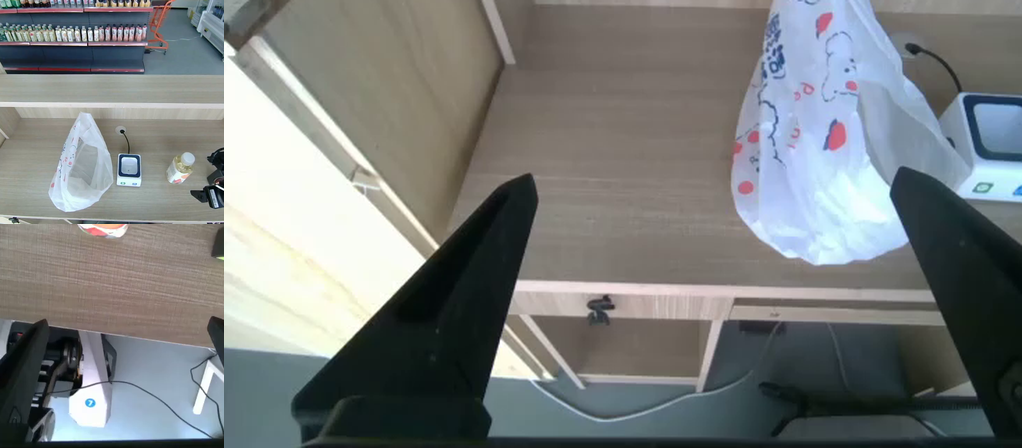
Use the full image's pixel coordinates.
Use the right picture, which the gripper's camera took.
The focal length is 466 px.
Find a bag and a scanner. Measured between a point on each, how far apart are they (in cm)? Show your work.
Bag: at (823, 129), depth ~ 42.7 cm
Scanner: at (1004, 143), depth ~ 50.5 cm
Offset in the image plane ~ 22.8 cm
Depth offset = 50.5 - 42.7 = 7.8 cm
Distance = sqrt(offset in the image plane**2 + depth offset**2) = sqrt(22.8**2 + 7.8**2) = 24.1 cm
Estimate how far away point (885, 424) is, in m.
1.044
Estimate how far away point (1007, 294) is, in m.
0.083
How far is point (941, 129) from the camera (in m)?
0.558
